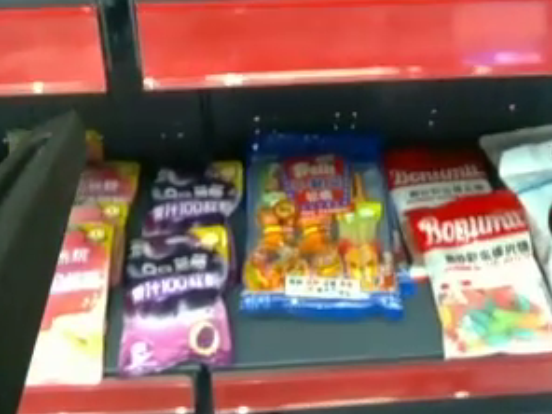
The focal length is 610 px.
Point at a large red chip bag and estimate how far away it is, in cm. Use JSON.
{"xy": [472, 237], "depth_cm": 63.8}
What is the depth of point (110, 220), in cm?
67.1
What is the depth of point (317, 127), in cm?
75.4
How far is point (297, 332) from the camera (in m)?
0.608
